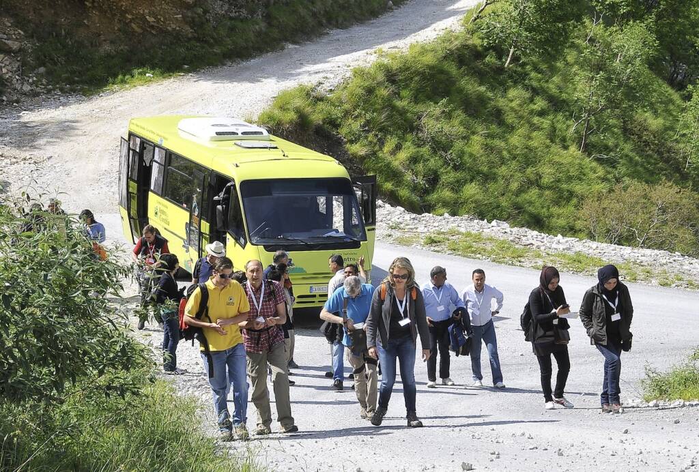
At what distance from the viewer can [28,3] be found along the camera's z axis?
60.3m

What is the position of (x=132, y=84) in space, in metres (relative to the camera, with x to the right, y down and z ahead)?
(-8.07, -5.61, 60.22)

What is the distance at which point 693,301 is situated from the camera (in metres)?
34.4

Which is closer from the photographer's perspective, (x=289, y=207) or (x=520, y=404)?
(x=520, y=404)

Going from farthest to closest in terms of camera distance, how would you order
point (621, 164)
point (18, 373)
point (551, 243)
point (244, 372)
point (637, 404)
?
point (621, 164) → point (551, 243) → point (637, 404) → point (244, 372) → point (18, 373)

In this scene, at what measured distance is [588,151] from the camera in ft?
230

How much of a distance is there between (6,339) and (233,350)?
4479 millimetres

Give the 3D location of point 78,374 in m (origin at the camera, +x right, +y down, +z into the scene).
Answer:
(-2.20, 1.12, 13.17)

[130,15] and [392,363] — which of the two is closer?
[392,363]

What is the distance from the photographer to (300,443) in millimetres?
15914

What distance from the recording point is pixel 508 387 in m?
21.8

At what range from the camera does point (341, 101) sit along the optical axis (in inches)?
2368

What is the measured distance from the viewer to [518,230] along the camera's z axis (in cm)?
4566

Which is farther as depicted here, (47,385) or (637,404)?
(637,404)

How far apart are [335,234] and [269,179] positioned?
142 centimetres

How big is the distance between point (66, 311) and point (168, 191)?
1919 cm

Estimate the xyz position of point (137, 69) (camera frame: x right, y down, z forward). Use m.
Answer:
(-8.08, -6.34, 61.84)

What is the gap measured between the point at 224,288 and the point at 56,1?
154ft

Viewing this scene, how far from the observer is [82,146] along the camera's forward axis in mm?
50906

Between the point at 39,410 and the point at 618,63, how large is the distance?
5897 cm

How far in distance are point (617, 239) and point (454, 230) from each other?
32.3 feet

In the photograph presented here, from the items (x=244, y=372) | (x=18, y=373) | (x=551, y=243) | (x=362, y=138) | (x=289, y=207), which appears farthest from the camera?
(x=362, y=138)

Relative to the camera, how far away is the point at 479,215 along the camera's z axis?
57969 mm
